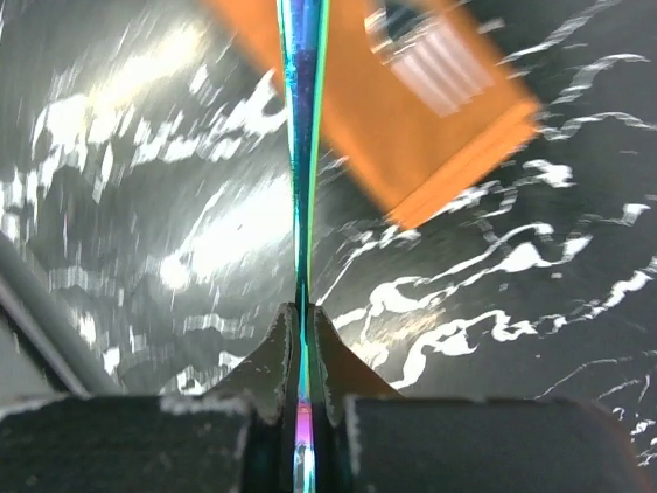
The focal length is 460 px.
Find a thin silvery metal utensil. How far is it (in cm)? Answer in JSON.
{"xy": [412, 39], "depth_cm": 21.5}
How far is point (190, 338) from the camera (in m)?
0.282
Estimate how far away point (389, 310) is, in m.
0.266
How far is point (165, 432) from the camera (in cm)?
3.2
